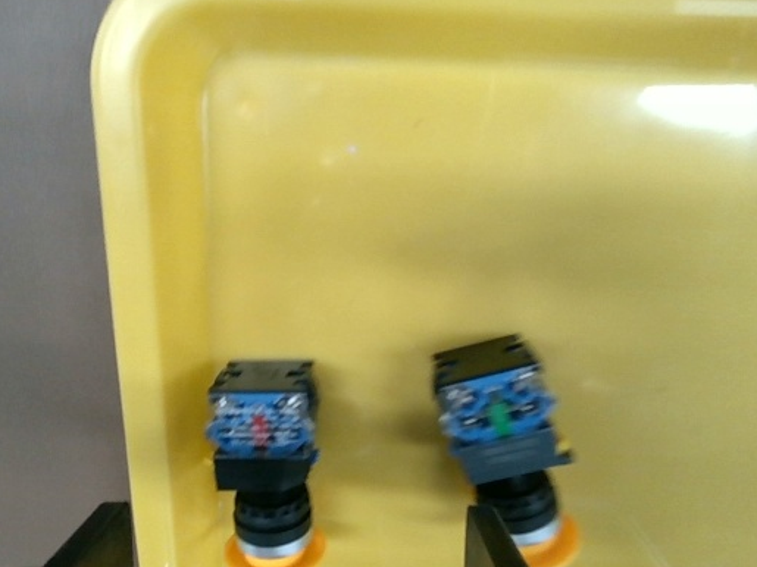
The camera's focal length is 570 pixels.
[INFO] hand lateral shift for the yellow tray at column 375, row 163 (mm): right 22
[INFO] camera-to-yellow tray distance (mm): 186
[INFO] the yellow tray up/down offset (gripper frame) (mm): up 105
